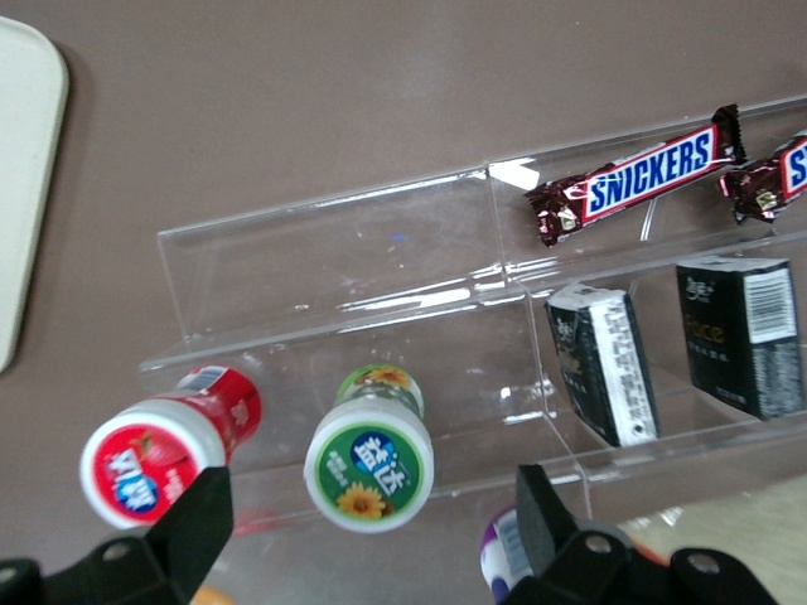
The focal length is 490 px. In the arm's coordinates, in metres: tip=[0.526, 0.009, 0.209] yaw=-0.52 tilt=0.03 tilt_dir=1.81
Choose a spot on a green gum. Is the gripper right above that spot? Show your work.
Green gum: at (371, 464)
Going straight down, the gripper lands at: (388, 420)
Gap right in the image ≈ -0.008 m
Gap up in the image ≈ -0.018 m
Image right, in the arm's axes = (cos(yaw), sin(yaw)) = (cos(-0.52), sin(-0.52)) = (0.868, -0.497)
Image up, in the arm's axes = (-sin(yaw), cos(yaw)) = (0.497, 0.868)
Move = gap right × image right + gap up × image up = -0.008 × (0.868, -0.497) + (-0.018) × (0.497, 0.868) = (-0.016, -0.012) m
New position = tip + move = (0.526, 0.009) + (-0.016, -0.012) = (0.510, -0.003) m
Length of the move = √((-0.016)² + (-0.012)²) = 0.02000 m
Lined up (within 0.02 m)? 0.02000 ≥ 0.02, so no
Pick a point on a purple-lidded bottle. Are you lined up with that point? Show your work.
Purple-lidded bottle: at (503, 556)
Going straight down, the gripper lands at: (388, 420)
Gap right in the image ≈ 0.046 m
Gap up in the image ≈ -0.057 m
Image right, in the arm's axes = (cos(yaw), sin(yaw)) = (cos(-0.52), sin(-0.52)) = (0.868, -0.497)
Image up, in the arm's axes = (-sin(yaw), cos(yaw)) = (0.497, 0.868)
Move = gap right × image right + gap up × image up = 0.046 × (0.868, -0.497) + (-0.057) × (0.497, 0.868) = (0.012, -0.072) m
New position = tip + move = (0.526, 0.009) + (0.012, -0.072) = (0.538, -0.063) m
Length of the move = √(0.012² + (-0.072)²) = 0.073 m
Lined up (within 0.02 m)? 0.073 ≥ 0.02, so no
